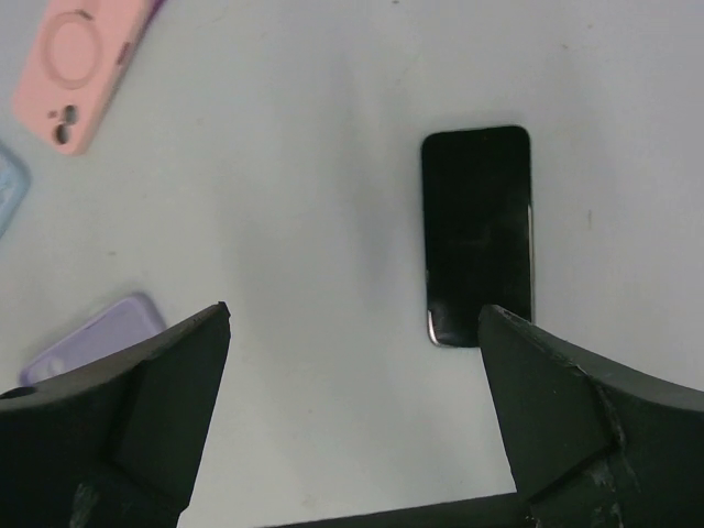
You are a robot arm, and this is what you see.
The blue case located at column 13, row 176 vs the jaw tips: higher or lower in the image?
higher
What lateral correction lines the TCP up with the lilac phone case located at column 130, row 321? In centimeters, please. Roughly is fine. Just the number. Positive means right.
-19
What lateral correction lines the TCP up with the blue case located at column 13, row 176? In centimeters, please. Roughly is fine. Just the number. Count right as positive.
-30
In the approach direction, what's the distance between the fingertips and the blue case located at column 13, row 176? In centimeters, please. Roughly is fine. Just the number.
21
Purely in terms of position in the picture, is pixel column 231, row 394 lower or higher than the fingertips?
lower
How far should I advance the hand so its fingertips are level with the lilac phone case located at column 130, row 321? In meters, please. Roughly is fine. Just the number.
0.11
